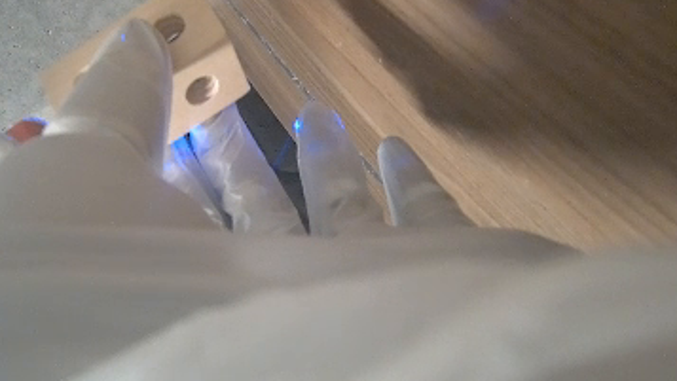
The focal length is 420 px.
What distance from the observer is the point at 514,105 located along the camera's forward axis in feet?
0.48

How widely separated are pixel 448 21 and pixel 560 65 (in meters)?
0.04

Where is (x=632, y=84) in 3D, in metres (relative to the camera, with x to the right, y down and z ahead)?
(0.065, -0.022, 0.108)

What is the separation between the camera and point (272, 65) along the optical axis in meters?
0.45

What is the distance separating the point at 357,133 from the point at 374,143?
0.03 m

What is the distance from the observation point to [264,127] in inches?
27.57

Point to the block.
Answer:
(181, 52)

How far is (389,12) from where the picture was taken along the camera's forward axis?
18.0cm

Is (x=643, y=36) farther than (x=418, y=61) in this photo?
No

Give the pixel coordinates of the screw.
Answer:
[25, 131]

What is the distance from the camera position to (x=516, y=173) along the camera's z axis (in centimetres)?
17.2

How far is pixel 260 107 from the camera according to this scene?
0.70m

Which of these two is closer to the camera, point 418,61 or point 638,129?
point 638,129

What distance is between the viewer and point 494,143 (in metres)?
0.17

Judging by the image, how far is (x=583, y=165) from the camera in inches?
5.43

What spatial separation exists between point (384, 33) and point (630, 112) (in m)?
0.11

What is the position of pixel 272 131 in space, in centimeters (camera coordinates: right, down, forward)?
(-11.4, -8.9, 69.3)

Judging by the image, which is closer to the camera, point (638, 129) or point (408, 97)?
point (638, 129)
